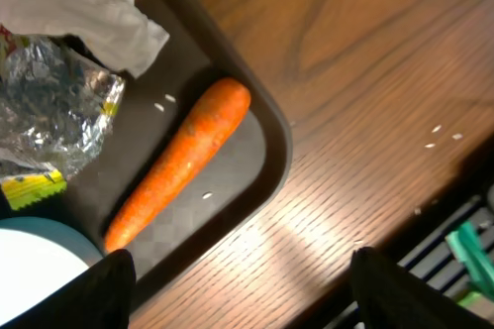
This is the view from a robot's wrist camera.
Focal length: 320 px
The arm must reach the shiny foil wrapper, starting from the orange carrot; which direction across the image is that, left or right?
left
Would sliding the shiny foil wrapper leftward in the image start closing the horizontal gap to the orange carrot?
no
